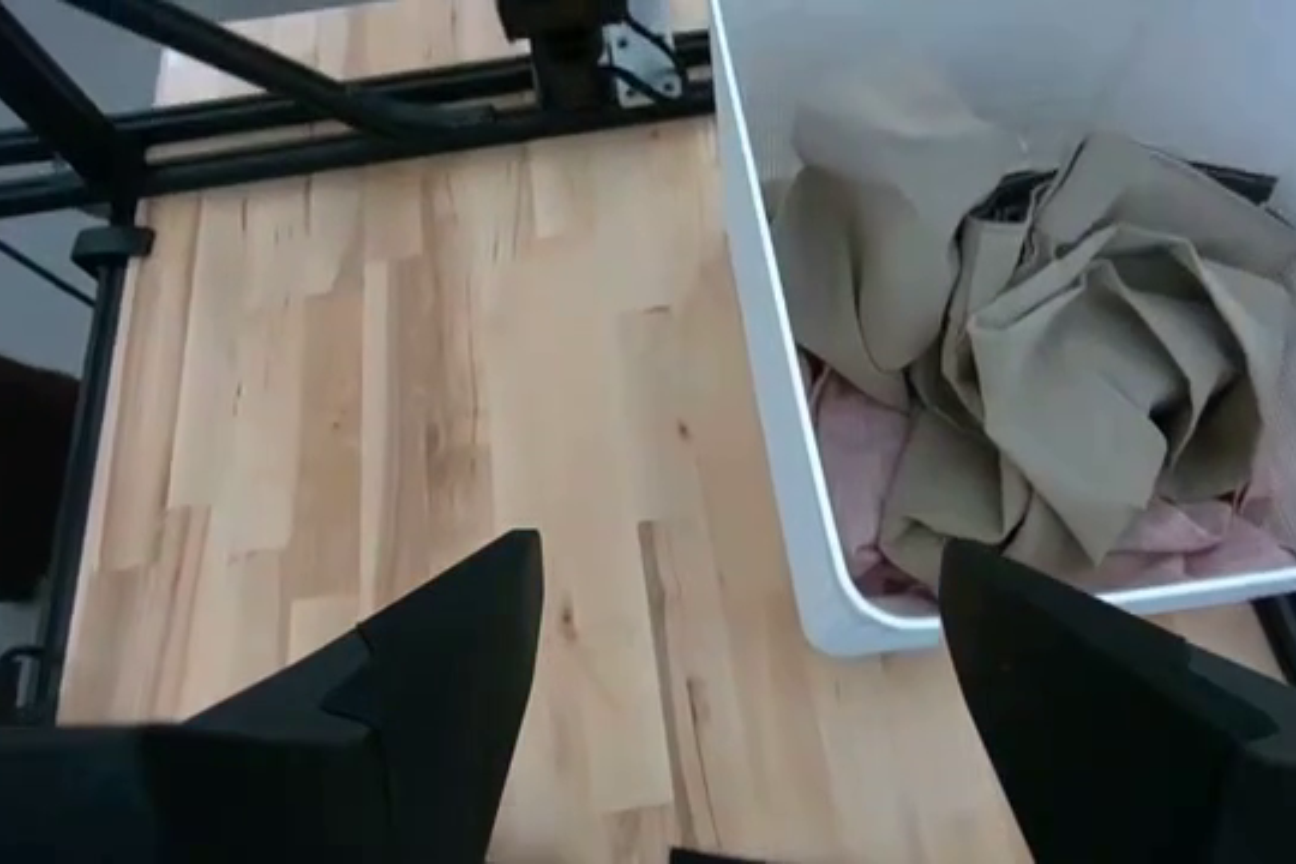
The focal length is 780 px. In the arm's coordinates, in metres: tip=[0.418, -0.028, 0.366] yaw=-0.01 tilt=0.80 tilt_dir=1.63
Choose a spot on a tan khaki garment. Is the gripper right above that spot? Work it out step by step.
Tan khaki garment: pixel (1054, 339)
Going straight down, the gripper lands at: (733, 745)
Gap right in the image ≈ 0.146 m
Gap up in the image ≈ 0.157 m
Image right, in the arm's axes = (cos(yaw), sin(yaw)) = (cos(-0.01), sin(-0.01)) = (1.000, -0.010)
Image up, in the arm's axes = (-sin(yaw), cos(yaw)) = (0.010, 1.000)
Move = gap right · image right + gap up · image up = 0.146 · (1.000, -0.010) + 0.157 · (0.010, 1.000) = (0.148, 0.156) m
Target = tip + move = (0.418, -0.028) + (0.148, 0.156) = (0.566, 0.128) m
Distance to move = √(0.148² + 0.156²) = 0.215 m
Lined up (within 0.02 m)? 0.215 ≥ 0.02, so no
